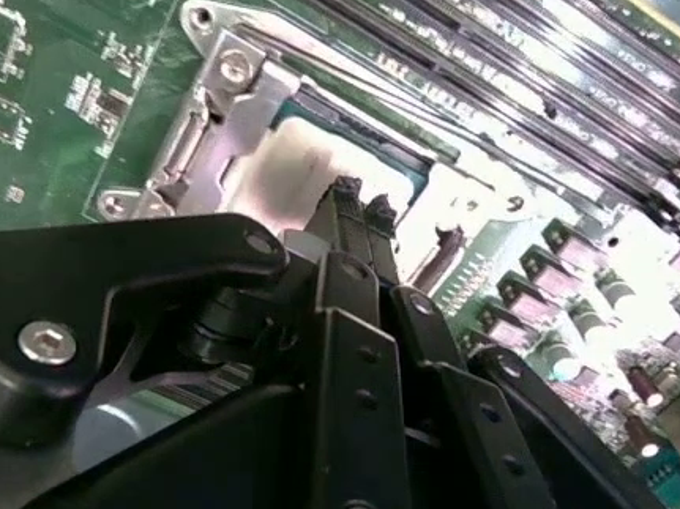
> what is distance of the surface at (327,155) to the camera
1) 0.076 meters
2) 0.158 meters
2) 0.158 meters
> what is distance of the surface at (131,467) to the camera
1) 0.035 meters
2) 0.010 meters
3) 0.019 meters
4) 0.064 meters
4) 0.064 meters
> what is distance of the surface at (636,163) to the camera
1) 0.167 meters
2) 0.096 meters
1) 0.167 meters
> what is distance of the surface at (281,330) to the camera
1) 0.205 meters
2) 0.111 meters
2) 0.111 meters
